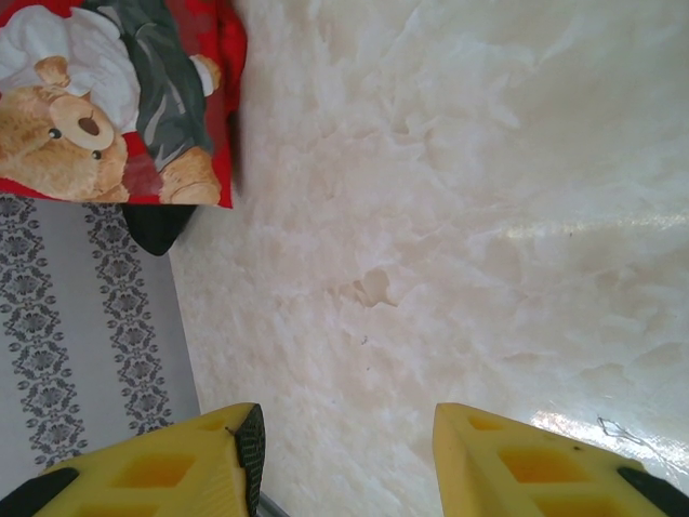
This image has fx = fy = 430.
1. Where along the depth axis is the red t-shirt located at (102, 102), counting from the camera? Use a full sentence.
Along the camera's viewing axis, the red t-shirt located at (102, 102) is 0.356 meters out.
2. What is the distance between pixel (116, 421) and the red t-shirt located at (102, 102), measured point to point? Use a full sentence.
Measured point to point, pixel (116, 421) and the red t-shirt located at (102, 102) are 0.559 meters apart.
3. Give an estimate of the distance between pixel (387, 69) and pixel (489, 384). Use a full sentence.
The real-world distance between pixel (387, 69) and pixel (489, 384) is approximately 0.190 meters.
4. How much distance separates the camera from pixel (684, 156)? Use a full sentence.
The distance between the lens and pixel (684, 156) is 0.149 meters.
